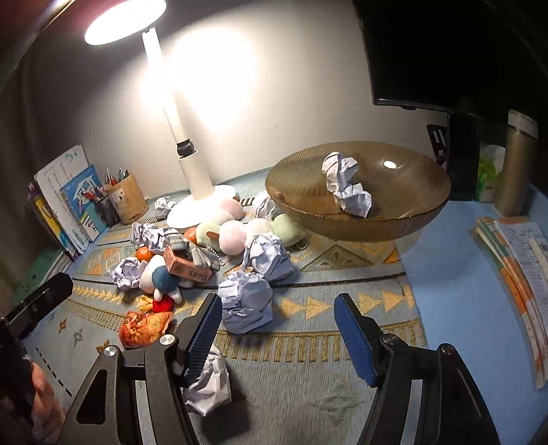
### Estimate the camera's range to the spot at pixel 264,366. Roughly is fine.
~17 centimetres

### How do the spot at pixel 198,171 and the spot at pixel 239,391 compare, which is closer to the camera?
The spot at pixel 239,391

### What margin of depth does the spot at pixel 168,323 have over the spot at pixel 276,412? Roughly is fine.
~7 centimetres

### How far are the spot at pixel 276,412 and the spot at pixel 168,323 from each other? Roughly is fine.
~15 centimetres

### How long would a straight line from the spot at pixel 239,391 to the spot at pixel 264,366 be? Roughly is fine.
~3 centimetres

